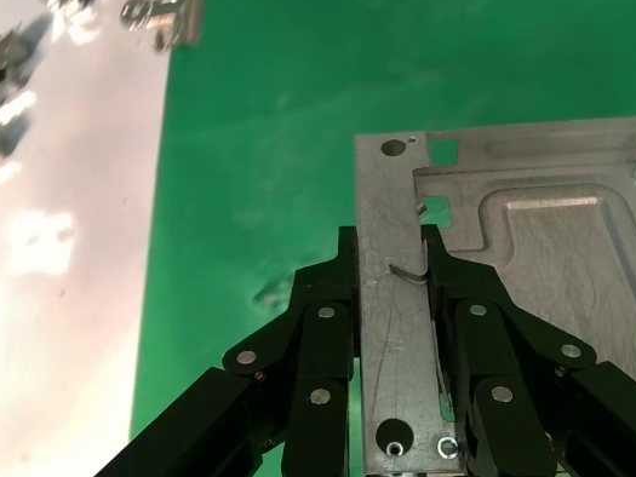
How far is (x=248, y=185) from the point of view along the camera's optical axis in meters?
0.32

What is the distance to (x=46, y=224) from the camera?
58.9cm

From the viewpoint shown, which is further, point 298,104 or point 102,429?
point 102,429

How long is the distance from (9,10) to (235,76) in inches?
23.35

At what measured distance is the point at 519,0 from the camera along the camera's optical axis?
28.4 centimetres

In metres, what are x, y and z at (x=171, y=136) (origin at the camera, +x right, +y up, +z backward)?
(-0.095, 0.067, -0.352)

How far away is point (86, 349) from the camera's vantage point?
0.52m

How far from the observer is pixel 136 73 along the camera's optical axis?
1.965ft

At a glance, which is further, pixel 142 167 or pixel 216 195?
pixel 142 167

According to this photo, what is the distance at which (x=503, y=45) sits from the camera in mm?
279

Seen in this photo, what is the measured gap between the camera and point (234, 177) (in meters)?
0.32

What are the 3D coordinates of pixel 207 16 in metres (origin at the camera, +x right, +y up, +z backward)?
(-0.077, 0.158, -0.377)

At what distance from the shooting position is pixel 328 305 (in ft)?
0.41

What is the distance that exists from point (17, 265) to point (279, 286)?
0.43 metres

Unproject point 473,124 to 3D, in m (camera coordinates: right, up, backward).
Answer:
(0.082, 0.060, -0.271)

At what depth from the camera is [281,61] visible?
337mm

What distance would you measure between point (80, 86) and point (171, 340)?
1.472 ft

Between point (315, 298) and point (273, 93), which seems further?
point (273, 93)

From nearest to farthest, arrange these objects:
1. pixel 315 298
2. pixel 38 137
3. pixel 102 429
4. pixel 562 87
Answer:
1. pixel 315 298
2. pixel 562 87
3. pixel 102 429
4. pixel 38 137

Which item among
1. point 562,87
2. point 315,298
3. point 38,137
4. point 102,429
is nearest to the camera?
point 315,298

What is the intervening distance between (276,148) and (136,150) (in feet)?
0.98

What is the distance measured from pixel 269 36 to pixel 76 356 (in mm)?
359

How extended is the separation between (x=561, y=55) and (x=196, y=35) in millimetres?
243
